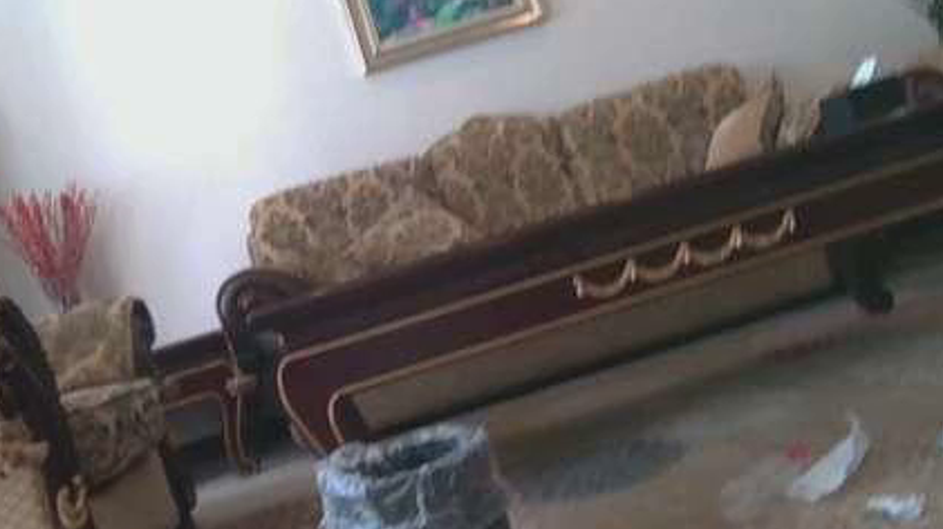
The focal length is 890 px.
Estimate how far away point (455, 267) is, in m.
1.687
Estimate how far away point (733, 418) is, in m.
1.869
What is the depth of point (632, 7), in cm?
376.0
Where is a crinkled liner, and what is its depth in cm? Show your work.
Location: (417, 485)
Edge pixels: (323, 501), (494, 474)
Size in pixels = √((494 - 323)² + (501 - 474)²) = 173 px
True size ≈ 21.2 cm
Distance from the camera = focal length · true size / size in pixels = 890 · 21.2 / 173 = 109.1 cm
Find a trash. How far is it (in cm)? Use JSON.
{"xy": [841, 462], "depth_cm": 133.7}
